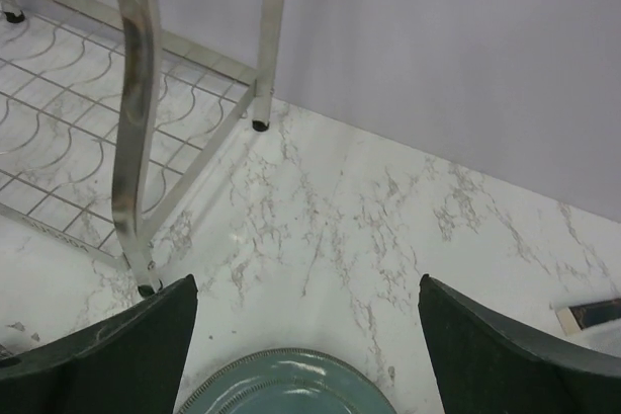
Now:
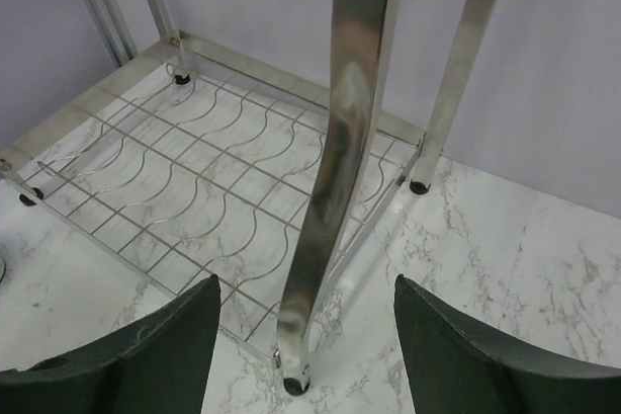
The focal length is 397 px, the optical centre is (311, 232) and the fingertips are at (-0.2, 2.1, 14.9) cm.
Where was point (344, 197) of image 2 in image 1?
[146, 84]
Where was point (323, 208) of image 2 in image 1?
[131, 94]
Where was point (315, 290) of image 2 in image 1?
[134, 188]
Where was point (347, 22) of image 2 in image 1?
out of view
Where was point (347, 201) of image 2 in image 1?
[149, 92]
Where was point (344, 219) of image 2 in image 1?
[149, 116]
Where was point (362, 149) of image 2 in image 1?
[151, 42]
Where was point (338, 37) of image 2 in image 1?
out of view
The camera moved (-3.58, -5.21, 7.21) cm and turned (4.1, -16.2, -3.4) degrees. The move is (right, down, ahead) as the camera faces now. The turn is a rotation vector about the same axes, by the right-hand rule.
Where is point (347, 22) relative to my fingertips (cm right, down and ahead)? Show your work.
Same point in image 1: out of view, so can't triangulate
Estimated depth ≈ 13.1 cm
Right of the camera = (x - centre x) · depth / focal length = (347 - 311) · 13.1 / 397 = 1.2 cm
Down from the camera = (y - centre y) · depth / focal length = (22 - 232) · 13.1 / 397 = -6.9 cm
From the fingertips = (right, down, depth) - fingertips = (1.2, -6.9, 13.1) - (-0.2, 2.1, 14.9) = (1.4, -9.0, -1.8) cm
Between the fingers? no
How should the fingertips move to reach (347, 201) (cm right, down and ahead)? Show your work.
Same point in image 1: (149, 92)
Lens distortion: small
Without the rotation = (149, 92) rotated by (-4.1, 16.2, 3.4) degrees = (278, 126)
Disparity in y = 126 - 201 = -75 px
Pixels from centre = 126 - 232 = -106 px
Depth = (focal length · move down - pixels from centre · move ahead) / disparity = (397 · (-5.21) - (-106) · 7.21) / (-75) = (-2068.37 - (-764.26)) / (-75) = -1304.11 / (-75) = 17.4 cm
Right of the camera = (x - centre x) · depth / focal length = (347 - 311) · 17.4 / 397 = 1.6 cm
Down from the camera = (y - centre y) · depth / focal length = (201 - 232) · 17.4 / 397 = -1.4 cm
From the fingertips = (right, down, depth) - fingertips = (1.6, -1.4, 17.4) - (-0.2, 2.1, 14.9) = (1.8, -3.5, 2.5) cm
Between the fingers? no
